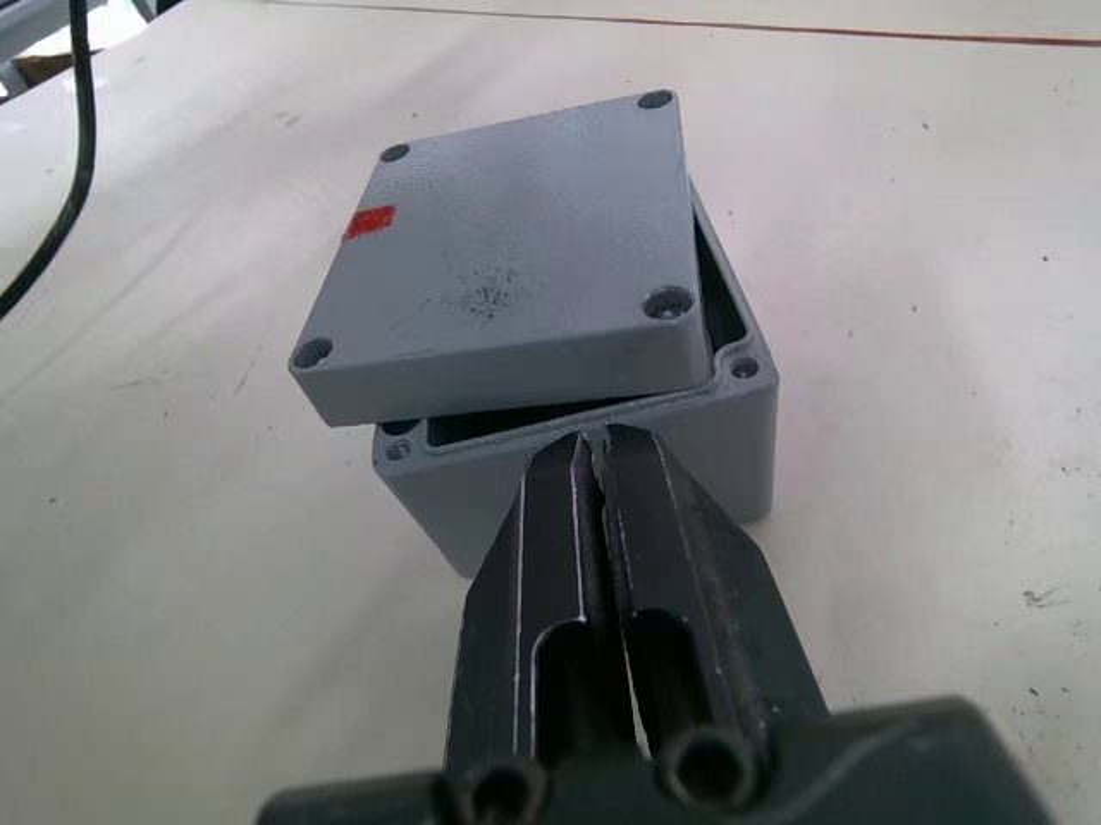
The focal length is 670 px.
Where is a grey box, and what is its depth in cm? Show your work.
Location: (513, 270)
Opposite edges: (326, 281), (691, 238)
Size in the image = sqrt((691 - 326)**2 + (281 - 238)**2) = 368 px
Physical size ~ 6.5 cm
Distance from the camera = focal length * physical size / size in the image = 670 * 6.5 / 368 = 11.8 cm
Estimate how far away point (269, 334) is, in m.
0.201
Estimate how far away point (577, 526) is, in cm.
7.5
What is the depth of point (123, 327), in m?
0.213
